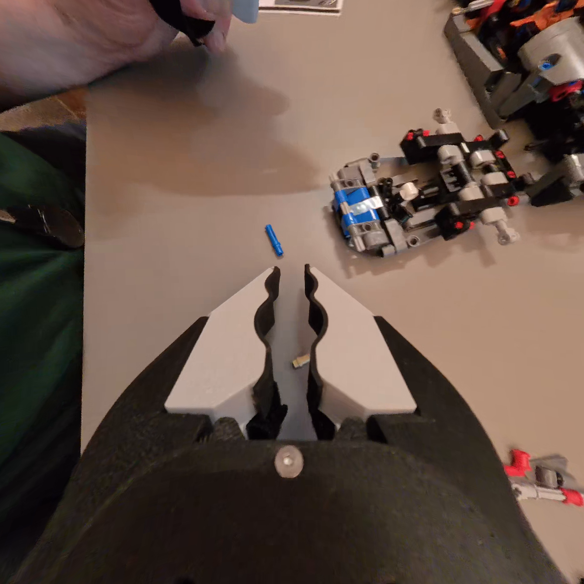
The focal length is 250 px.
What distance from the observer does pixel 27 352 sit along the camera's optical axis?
14.7cm

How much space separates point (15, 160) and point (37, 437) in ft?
0.628

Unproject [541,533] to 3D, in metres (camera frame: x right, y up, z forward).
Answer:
(0.136, -0.132, 0.133)

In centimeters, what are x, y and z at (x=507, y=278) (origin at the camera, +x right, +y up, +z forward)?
(14.1, 0.9, 16.1)

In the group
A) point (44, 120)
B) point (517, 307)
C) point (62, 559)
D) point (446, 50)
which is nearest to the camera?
point (62, 559)

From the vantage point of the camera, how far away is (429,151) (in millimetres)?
158

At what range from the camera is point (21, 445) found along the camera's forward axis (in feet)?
0.480

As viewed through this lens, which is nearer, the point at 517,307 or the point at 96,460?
the point at 96,460

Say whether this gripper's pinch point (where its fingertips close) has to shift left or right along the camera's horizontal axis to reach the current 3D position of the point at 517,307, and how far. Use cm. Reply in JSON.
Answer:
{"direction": "right", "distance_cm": 14.4}

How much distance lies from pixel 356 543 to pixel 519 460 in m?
0.160

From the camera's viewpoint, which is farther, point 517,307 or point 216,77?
point 216,77

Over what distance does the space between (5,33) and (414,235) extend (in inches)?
12.76

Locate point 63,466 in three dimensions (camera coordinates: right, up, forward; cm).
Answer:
(-17.6, -13.4, 18.8)

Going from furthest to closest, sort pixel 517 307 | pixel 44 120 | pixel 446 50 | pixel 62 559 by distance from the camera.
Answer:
pixel 44 120 → pixel 446 50 → pixel 517 307 → pixel 62 559

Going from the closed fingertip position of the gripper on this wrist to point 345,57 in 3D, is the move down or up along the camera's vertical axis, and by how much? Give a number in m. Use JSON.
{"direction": "up", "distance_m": 0.181}

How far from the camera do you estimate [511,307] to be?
157 millimetres

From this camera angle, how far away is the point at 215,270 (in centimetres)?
17.7

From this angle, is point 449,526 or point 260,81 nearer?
point 449,526

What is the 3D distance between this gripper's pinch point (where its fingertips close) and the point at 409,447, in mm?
112

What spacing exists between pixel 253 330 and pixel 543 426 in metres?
0.182

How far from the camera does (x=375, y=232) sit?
151mm

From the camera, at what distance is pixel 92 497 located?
0.047 meters

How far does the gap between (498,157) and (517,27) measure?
110mm

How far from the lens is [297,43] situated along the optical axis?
211 millimetres

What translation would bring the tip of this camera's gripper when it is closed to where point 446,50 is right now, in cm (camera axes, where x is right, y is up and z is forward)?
(12.4, 18.0, 4.6)

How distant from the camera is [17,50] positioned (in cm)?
18.4

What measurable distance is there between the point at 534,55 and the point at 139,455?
0.871ft
